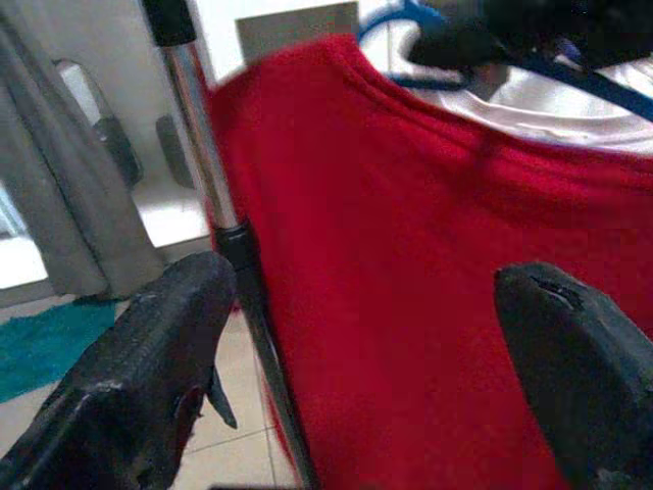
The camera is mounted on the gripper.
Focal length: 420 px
Ranking the point at (275, 366) and the point at (344, 101) by distance from the camera, which comes out farther? -> Between the point at (344, 101) and the point at (275, 366), the one that lies farther from the camera is the point at (275, 366).
Distance of the point at (120, 395) relative to the point at (344, 101)? -> The vector from the point at (344, 101) to the point at (120, 395) has a length of 0.224 m.
Compute the depth of the point at (418, 196) in camera coordinates. -> The image puts the point at (418, 196) at a depth of 0.255 m.
For the log: distance between the point at (165, 443) and the point at (355, 166)? -> The real-world distance between the point at (165, 443) and the point at (355, 166) is approximately 0.222 m.
Quick one: depth of the point at (200, 275)? -> In this image, the depth of the point at (200, 275) is roughly 0.082 m.
Work out how far the point at (165, 443) is from the camera's viewpoint. -> The estimated depth of the point at (165, 443) from the camera is 0.067 m.
i need the depth for the point at (120, 395) -> The camera is separated from the point at (120, 395) by 0.057 m.
